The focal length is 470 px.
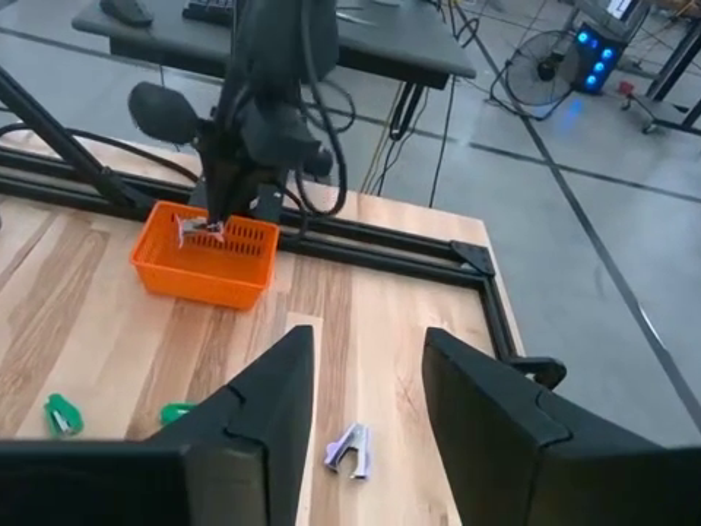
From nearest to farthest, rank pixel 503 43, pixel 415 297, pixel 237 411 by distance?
pixel 237 411 < pixel 415 297 < pixel 503 43

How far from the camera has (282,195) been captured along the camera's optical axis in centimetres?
65.9

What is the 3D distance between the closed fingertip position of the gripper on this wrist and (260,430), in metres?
0.052

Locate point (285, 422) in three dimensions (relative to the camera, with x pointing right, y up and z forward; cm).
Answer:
(-1.0, -2.4, 6.9)

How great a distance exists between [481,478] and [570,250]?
2.657 metres

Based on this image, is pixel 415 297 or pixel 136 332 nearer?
pixel 136 332

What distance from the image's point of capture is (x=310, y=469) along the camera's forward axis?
442 millimetres

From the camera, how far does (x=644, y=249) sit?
2707 mm

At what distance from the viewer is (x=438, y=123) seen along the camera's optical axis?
3251mm

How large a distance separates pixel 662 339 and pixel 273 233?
7.146 feet

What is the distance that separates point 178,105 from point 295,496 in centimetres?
36.3

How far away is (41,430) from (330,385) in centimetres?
27.6

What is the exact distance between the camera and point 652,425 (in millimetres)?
1757

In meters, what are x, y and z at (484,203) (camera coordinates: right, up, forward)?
(0.720, 0.321, 2.617)

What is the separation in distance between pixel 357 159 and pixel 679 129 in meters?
3.363

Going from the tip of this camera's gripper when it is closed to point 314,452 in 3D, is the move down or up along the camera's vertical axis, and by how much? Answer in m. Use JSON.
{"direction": "down", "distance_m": 0.164}

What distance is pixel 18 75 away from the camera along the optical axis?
2.293 m

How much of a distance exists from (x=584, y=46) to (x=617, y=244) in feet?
7.734

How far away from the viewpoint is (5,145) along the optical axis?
0.637m

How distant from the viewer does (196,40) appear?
0.926 metres

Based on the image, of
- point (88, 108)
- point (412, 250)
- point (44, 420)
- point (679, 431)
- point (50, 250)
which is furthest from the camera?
point (88, 108)

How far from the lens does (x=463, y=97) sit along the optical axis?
146.46 inches

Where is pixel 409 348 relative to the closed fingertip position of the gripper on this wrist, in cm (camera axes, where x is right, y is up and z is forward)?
(6.7, -8.5, 47.4)

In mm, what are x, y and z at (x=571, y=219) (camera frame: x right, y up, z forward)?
(1240, 243, 2732)

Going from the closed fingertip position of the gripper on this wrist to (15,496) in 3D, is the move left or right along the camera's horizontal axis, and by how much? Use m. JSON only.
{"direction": "left", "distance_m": 0.030}

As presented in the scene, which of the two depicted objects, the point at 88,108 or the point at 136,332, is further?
the point at 88,108

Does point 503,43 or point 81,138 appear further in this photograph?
point 503,43
